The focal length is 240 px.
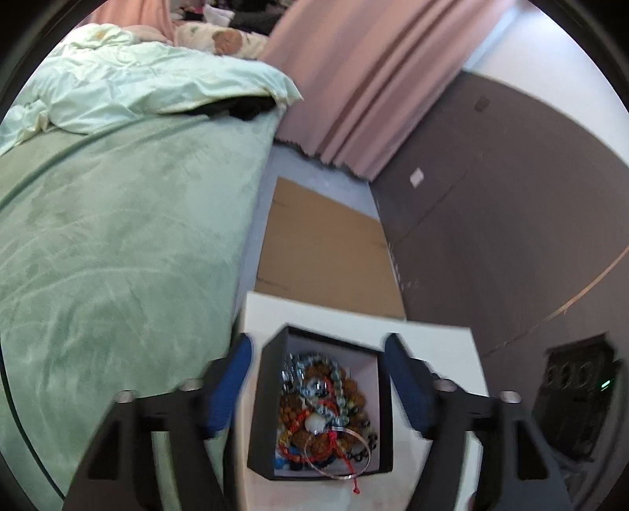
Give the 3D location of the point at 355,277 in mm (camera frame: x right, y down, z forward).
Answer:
(165, 17, 1034)

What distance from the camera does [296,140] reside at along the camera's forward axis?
1373mm

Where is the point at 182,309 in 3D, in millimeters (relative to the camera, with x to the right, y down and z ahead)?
(-122, 33, 195)

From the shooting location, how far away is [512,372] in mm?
522

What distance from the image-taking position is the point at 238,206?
314 mm

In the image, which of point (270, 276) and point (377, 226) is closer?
point (270, 276)

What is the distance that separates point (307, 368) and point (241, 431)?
81 millimetres

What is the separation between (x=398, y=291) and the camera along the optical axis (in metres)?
1.124

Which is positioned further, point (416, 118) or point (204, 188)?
point (416, 118)

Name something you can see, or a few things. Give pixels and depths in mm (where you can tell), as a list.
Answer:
- black jewelry box (261,405)
- white table (354,318): 292 mm
- thin silver bangle (340,452)
- green cover (117,256): 181 mm
- brown wall (511,220): 657 mm

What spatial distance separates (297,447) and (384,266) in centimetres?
110.0

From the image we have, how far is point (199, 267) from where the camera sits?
22.8cm

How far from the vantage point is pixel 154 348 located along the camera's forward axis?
0.532 ft

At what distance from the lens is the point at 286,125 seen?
1.286 metres

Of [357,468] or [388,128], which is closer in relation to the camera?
[357,468]

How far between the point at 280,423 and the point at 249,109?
1.987 ft

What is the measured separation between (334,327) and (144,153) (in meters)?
0.377

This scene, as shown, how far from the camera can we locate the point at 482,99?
0.795 m
